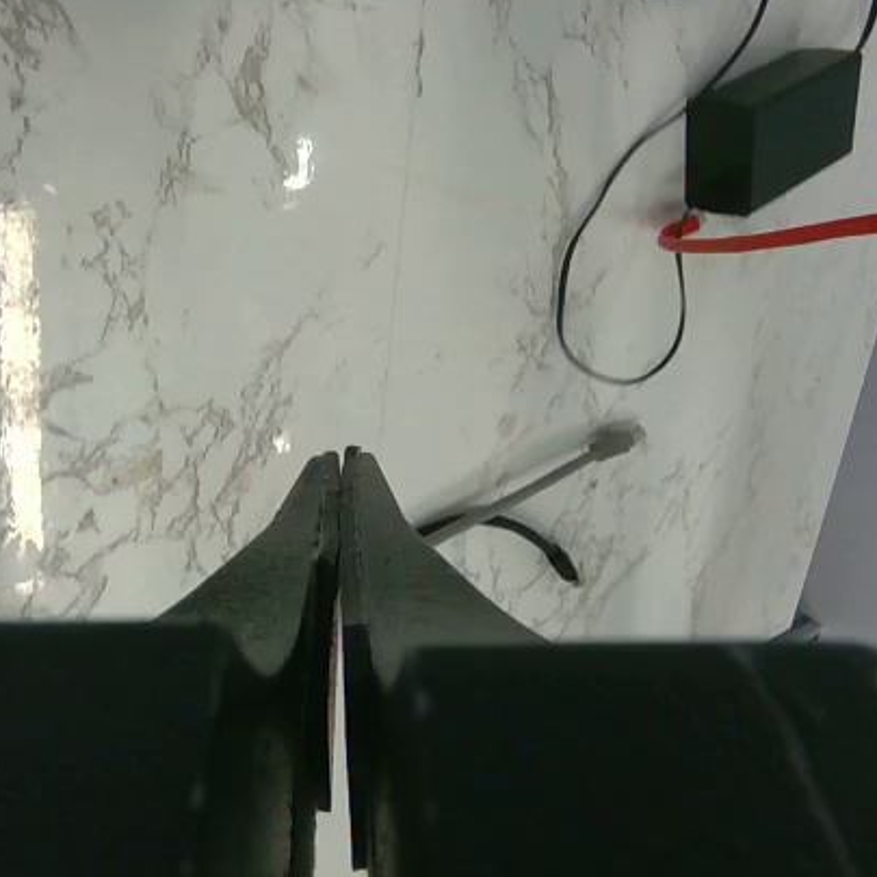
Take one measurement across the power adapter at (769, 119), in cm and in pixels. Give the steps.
True size ≈ 6.4 cm
Endpoints: (748, 74), (799, 182)
Apparent size = √((799 − 748)² + (182 − 74)²) = 119 px
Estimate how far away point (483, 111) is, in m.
0.34
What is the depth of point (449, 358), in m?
0.38
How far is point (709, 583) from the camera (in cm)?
62.5
